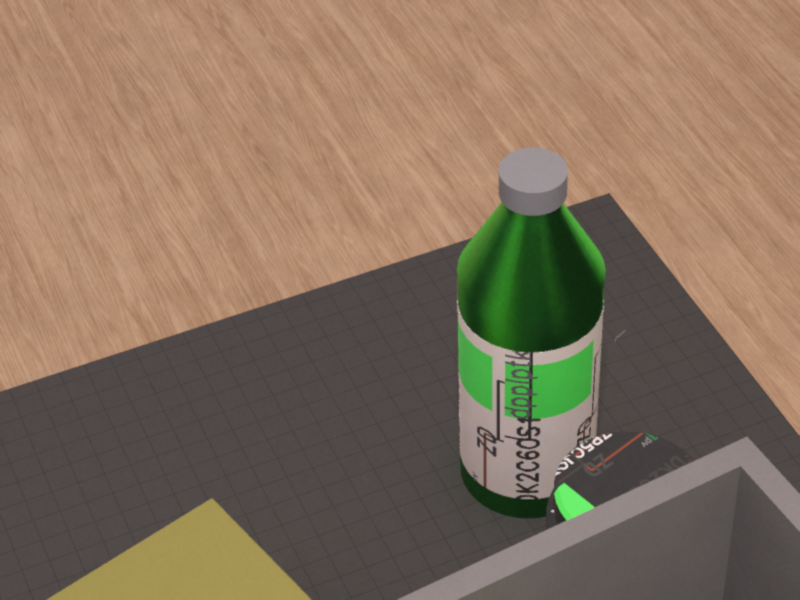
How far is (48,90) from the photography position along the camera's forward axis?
270.7 centimetres

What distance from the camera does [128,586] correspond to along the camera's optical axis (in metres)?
0.89

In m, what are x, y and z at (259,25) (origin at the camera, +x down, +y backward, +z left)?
(-0.378, -2.795, 0.194)

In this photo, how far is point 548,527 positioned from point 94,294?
1.61 metres

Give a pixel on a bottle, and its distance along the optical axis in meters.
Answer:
(527,338), 0.904 meters

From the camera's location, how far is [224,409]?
3.446 feet

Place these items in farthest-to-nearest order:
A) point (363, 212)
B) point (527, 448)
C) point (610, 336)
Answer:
point (363, 212) > point (610, 336) > point (527, 448)

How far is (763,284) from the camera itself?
7.888 ft

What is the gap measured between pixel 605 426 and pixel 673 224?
1.48 meters

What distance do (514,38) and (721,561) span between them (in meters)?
2.05

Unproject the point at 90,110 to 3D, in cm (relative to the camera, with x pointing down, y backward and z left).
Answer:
(-25.0, -267.4, 40.8)

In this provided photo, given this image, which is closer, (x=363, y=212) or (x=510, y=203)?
(x=510, y=203)

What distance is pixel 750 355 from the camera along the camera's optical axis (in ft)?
7.62

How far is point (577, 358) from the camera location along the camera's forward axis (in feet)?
3.03

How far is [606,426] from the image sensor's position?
1034mm

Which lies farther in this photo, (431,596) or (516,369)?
(516,369)

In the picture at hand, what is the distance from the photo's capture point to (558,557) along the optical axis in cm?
70.3

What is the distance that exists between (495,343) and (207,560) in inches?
6.34
